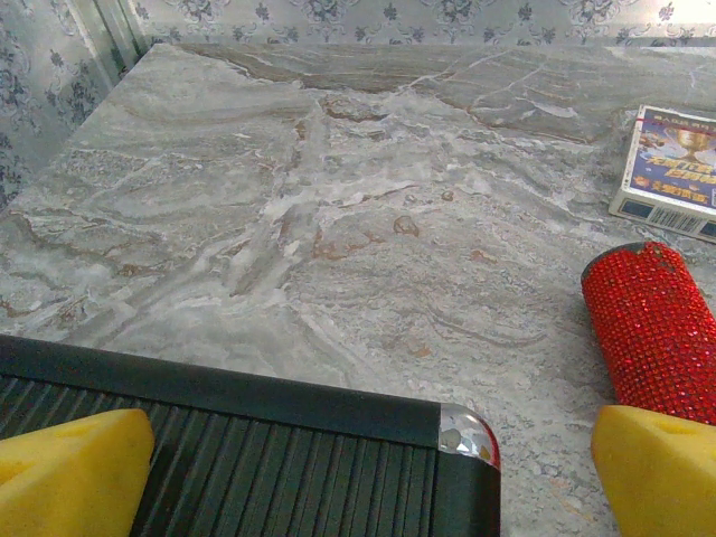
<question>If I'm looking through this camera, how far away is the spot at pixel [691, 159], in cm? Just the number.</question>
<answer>23.3</answer>
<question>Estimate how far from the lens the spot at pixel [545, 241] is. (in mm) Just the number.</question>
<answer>225</answer>
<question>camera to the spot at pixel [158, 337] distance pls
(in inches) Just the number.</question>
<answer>7.7</answer>
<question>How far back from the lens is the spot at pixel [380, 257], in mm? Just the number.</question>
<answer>221</answer>
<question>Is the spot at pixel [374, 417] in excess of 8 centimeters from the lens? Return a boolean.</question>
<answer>True</answer>
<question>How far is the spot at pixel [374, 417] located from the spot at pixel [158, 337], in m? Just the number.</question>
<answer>0.129</answer>
